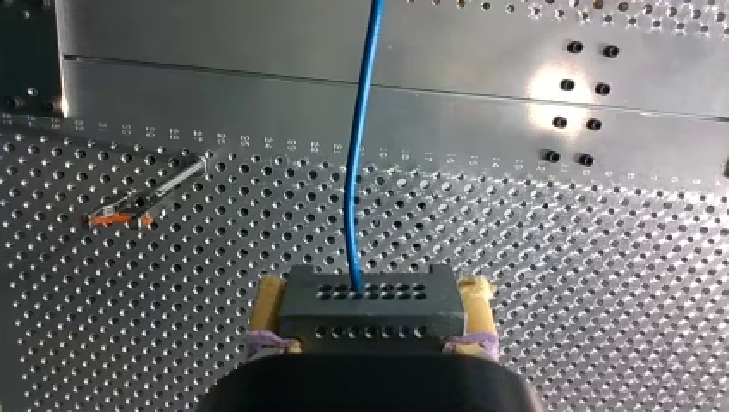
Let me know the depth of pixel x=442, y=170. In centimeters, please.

around 45.5 cm

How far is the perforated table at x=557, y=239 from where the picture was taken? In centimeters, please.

around 47.7 cm

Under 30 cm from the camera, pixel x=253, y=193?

nope

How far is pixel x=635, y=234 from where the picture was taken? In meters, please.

around 0.476 m

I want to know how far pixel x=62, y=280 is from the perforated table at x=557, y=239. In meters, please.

around 0.459 m

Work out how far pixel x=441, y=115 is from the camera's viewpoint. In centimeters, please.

around 44.0 cm

